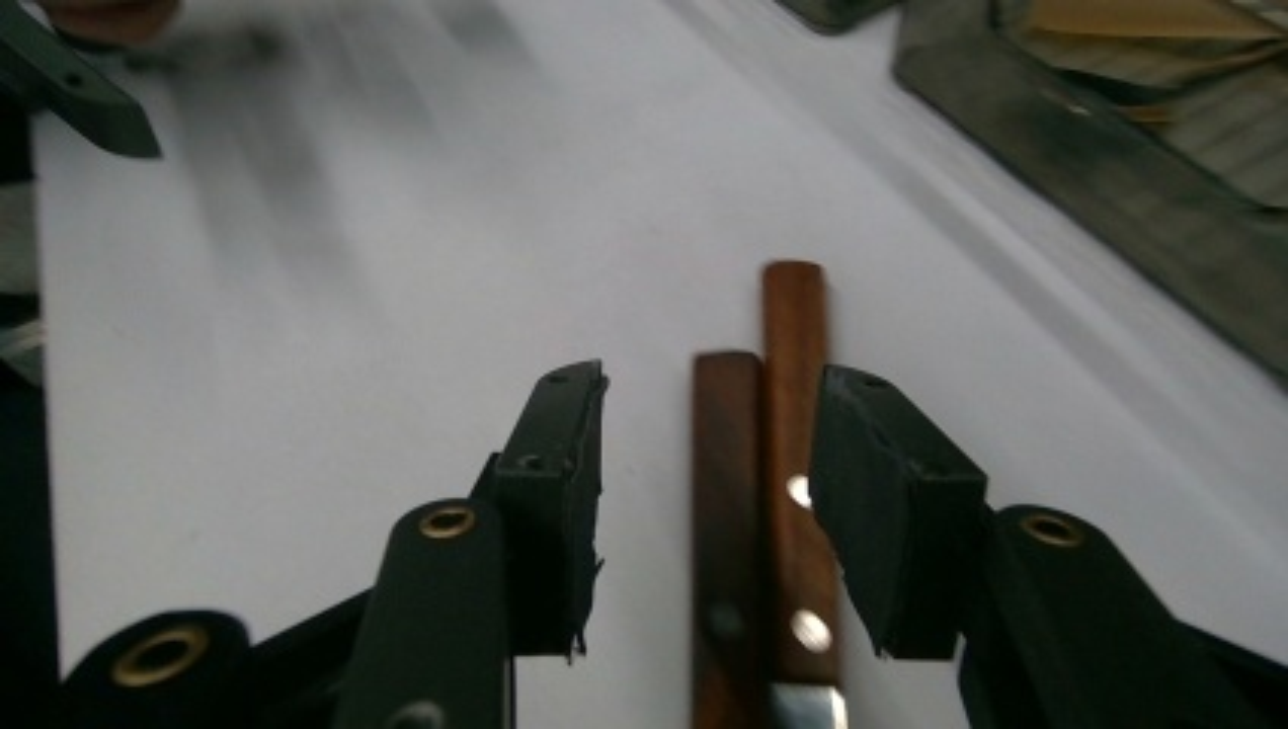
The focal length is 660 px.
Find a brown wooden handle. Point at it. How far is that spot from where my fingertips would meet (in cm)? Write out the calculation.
Where the fingertips would meet: at (695, 403), depth ≈ 11.2 cm
Brown wooden handle: at (803, 563), depth ≈ 12.9 cm
Forward = object depth - fingertip depth = 12.9 - 11.2 = 1.7 cm
Right of the fingertips ≈ 2.2 cm
Down from the fingertips ≈ 3.2 cm
Total distance = √(forward² + right² + down²) = √(1.7² + 2.2² + 3.2²) = 4.2 cm
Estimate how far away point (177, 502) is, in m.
0.16
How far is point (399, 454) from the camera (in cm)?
16.3
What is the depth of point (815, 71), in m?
0.22
